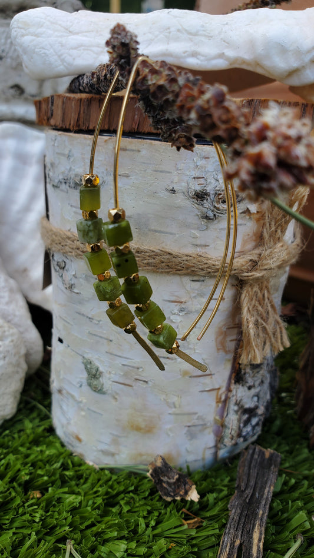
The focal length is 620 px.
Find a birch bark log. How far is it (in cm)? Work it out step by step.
Location: (112, 361)
Edge pixels: (138, 137), (152, 457)
Apparent size = √((152 - 138)² + (457 - 137)²) = 320 px
Physical size ≈ 7.9 cm
Distance from the camera = focal length × physical size / apparent size = 620 × 7.9 / 320 = 15.3 cm
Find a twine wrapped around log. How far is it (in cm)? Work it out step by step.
Location: (244, 271)
Edge pixels: (41, 233), (267, 282)
Apparent size = √((267 - 41)² + (282 - 233)²) = 231 px
Physical size ≈ 5.5 cm
Distance from the camera = focal length × physical size / apparent size = 620 × 5.5 / 231 = 14.8 cm
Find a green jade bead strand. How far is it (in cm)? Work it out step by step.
Location: (105, 262)
Edge pixels: (83, 176), (159, 368)
Apparent size = √((159 - 83)² + (368 - 176)²) = 206 px
Physical size ≈ 4.0 cm
Distance from the camera = focal length × physical size / apparent size = 620 × 4.0 / 206 = 12.0 cm
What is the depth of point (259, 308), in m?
0.149
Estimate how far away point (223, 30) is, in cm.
13.4
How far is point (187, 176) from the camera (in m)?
0.136
